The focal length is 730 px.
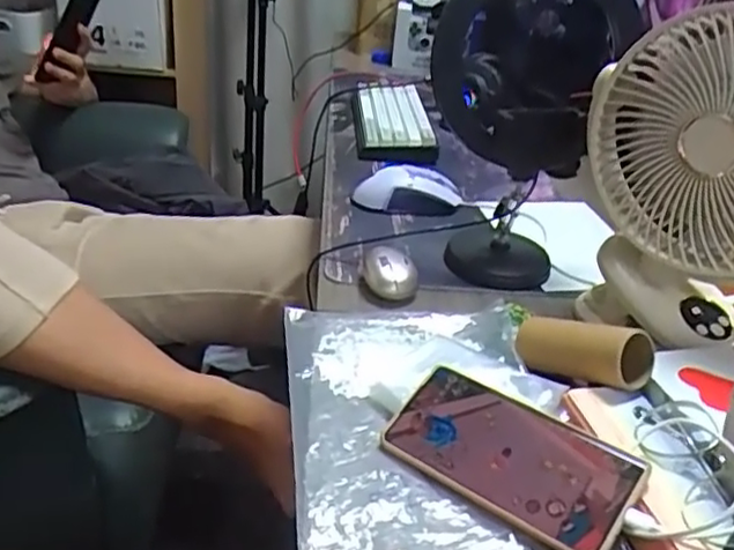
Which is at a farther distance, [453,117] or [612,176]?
[453,117]

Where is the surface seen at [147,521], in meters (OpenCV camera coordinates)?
(-0.306, 0.344, 1.034)

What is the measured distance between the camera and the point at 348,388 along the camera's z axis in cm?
55.8

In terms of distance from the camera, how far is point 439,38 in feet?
2.176

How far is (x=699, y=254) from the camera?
1.962 ft

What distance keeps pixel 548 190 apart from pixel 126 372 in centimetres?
56.9

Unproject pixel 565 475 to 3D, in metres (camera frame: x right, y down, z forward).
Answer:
(0.123, 0.124, 0.452)

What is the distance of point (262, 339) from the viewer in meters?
1.135

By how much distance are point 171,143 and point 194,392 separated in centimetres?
84.3

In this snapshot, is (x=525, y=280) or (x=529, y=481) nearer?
(x=529, y=481)

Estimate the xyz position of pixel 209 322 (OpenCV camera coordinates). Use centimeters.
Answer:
(-23.5, 7.2, 110.9)

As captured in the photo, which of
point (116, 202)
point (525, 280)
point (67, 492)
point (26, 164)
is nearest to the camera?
point (525, 280)

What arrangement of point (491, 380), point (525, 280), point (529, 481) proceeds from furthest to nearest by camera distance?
point (525, 280), point (491, 380), point (529, 481)

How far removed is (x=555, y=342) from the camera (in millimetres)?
554

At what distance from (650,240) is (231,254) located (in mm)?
664

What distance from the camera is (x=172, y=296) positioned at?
3.599ft

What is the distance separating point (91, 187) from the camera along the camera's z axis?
4.810ft

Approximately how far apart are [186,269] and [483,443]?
0.768 m

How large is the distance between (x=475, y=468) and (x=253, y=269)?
26.19 inches

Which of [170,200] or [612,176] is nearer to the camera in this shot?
[612,176]

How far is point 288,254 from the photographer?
3.475 ft

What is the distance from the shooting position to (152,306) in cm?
109.3

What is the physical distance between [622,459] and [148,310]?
0.808 metres
